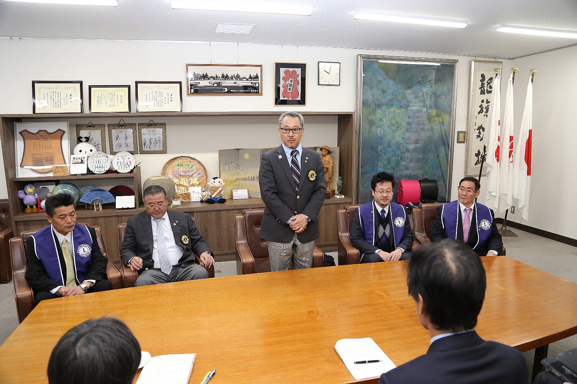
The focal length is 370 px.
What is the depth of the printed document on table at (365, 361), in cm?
144.3
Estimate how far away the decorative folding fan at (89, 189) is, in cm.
443.8
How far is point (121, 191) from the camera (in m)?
4.484
